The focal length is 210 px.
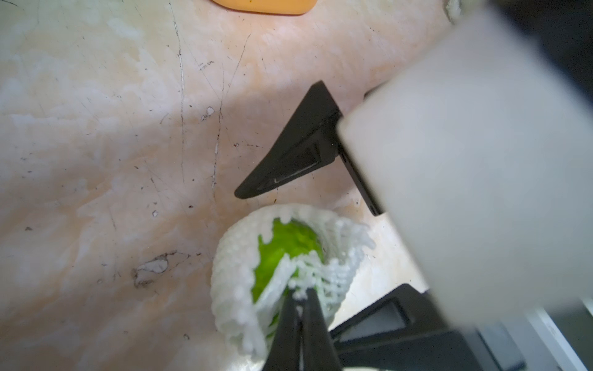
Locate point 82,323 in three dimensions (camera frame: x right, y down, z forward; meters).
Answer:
(-0.124, 0.075, 0.119)

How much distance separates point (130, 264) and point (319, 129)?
0.470 feet

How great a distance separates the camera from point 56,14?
0.159 m

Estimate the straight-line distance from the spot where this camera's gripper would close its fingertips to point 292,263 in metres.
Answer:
0.018

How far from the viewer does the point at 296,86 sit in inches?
8.65

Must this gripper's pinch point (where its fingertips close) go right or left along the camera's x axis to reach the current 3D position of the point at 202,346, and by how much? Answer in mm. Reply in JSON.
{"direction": "left", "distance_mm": 63}

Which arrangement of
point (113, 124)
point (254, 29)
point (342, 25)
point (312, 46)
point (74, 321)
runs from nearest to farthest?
point (74, 321)
point (113, 124)
point (254, 29)
point (312, 46)
point (342, 25)

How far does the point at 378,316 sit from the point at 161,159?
0.179m

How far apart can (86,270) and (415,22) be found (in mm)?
485

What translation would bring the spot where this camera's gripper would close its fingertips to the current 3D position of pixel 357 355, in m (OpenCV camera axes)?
(0.027, 0.026, 0.003)

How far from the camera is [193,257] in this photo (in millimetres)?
147

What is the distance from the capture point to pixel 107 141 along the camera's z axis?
0.484ft

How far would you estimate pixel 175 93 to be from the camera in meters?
0.173

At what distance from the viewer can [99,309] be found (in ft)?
0.403

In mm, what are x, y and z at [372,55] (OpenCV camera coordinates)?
(97, -160, 278)

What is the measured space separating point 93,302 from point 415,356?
0.573ft

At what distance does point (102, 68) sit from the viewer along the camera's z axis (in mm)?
159

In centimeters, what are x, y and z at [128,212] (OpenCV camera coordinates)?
(-11.6, 1.8, 14.1)

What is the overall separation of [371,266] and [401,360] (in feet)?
0.341

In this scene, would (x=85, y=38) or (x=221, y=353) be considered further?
(x=85, y=38)

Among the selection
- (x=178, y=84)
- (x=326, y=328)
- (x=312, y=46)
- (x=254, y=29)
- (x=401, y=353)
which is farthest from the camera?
(x=312, y=46)

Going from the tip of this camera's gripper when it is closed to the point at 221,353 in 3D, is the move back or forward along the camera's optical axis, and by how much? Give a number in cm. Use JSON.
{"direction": "forward", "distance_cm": 4.2}

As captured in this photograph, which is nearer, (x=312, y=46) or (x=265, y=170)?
(x=265, y=170)

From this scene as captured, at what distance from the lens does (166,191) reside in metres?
0.152

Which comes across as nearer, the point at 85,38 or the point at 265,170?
the point at 265,170

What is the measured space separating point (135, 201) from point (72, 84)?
9.3 centimetres

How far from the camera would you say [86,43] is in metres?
0.160
